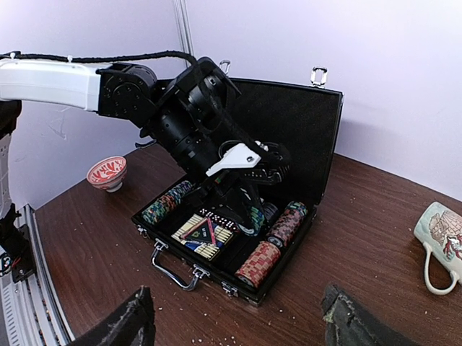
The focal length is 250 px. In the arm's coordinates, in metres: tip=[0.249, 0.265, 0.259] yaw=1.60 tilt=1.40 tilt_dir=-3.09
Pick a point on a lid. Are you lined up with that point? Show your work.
Lid: at (297, 117)
Where the gripper would land if it went straight down: below the picture
Offset right in the picture ≈ 0.104 m
Offset up in the picture ≈ 0.359 m
Picture right, in the arm's axes = (cos(yaw), sin(yaw)) = (cos(1.60), sin(1.60)) = (-0.029, 1.000)
Picture up, in the arm's axes = (-sin(yaw), cos(yaw)) = (-1.000, -0.029)
Move = offset right × picture right + offset up × picture up = 0.104 × (-0.029, 1.000) + 0.359 × (-1.000, -0.029) = (-0.362, 0.094) m
New position = tip + move = (0.249, 0.265) + (-0.362, 0.094) = (-0.113, 0.359) m
Length of the move = √((-0.362)² + 0.094²) = 0.374 m
Lined up (within 0.02 m)? 0.374 ≥ 0.02, so no
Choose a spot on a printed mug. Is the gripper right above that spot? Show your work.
Printed mug: at (438, 227)
Where the gripper would land if it went straight down: below the picture
Offset right in the picture ≈ 0.308 m
Offset up in the picture ≈ 0.148 m
Picture right, in the arm's axes = (cos(yaw), sin(yaw)) = (cos(1.60), sin(1.60)) = (-0.029, 1.000)
Picture up, in the arm's axes = (-sin(yaw), cos(yaw)) = (-1.000, -0.029)
Move = offset right × picture right + offset up × picture up = 0.308 × (-0.029, 1.000) + 0.148 × (-1.000, -0.029) = (-0.157, 0.304) m
New position = tip + move = (0.249, 0.265) + (-0.157, 0.304) = (0.092, 0.569) m
Length of the move = √((-0.157)² + 0.304²) = 0.342 m
Lined up (within 0.02 m)? 0.342 ≥ 0.02, so no
